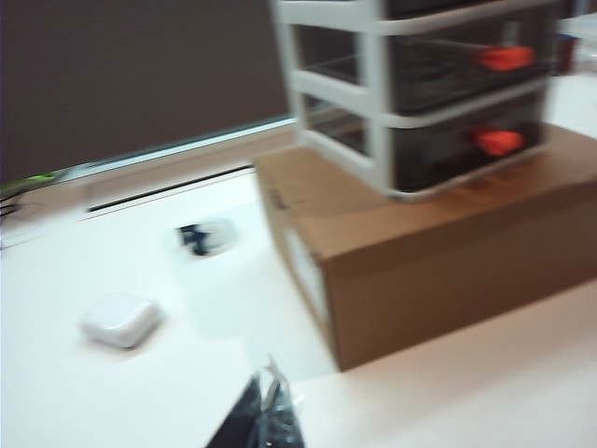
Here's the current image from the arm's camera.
Prompt: Find the difference in distance from the camera, the spot at pixel 256,166 versus the small white rounded case seen at 122,320. No need to be exact.
Response: Around 2 inches

Prompt: Let me know whether the spot at pixel 518,241 is farther from the camera than 7 inches.
Response: Yes

Prompt: What's the depth of the spot at pixel 491,263 in this frame? No need to be exact.
Response: Around 11 inches

Prompt: Work out how far the spot at pixel 397,235 is from the camera's viewpoint. No need to be exact.
Response: Around 9 inches

Prompt: Is the spot at pixel 258,264 in front of the spot at pixel 269,64, as seen from the camera?
Response: Yes

